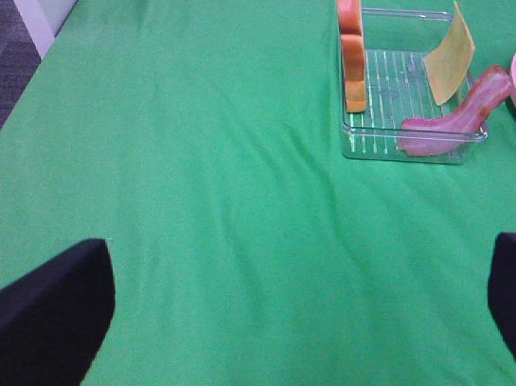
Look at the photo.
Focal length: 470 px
end effector lateral offset to the bacon at pixel (493,86) (millimetres; use signs: + is right) ... +180
fingers to the bacon at pixel (493,86) forward along the gripper's pointing direction (millimetres) ... 315
